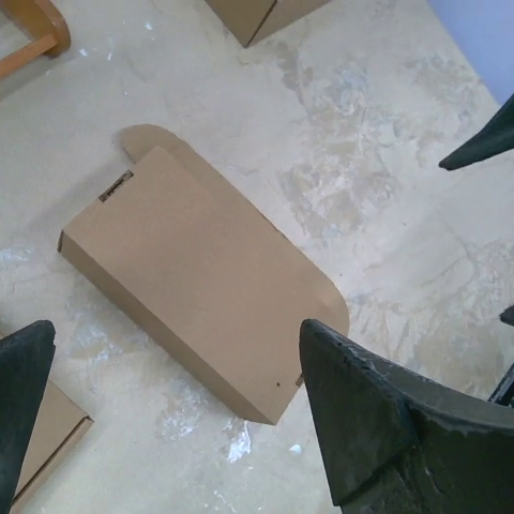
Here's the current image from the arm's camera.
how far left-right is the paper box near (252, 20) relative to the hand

Right 6.0 centimetres

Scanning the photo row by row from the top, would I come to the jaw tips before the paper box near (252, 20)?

No

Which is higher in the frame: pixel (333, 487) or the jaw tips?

The jaw tips

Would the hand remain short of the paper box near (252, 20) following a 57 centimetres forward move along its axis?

No

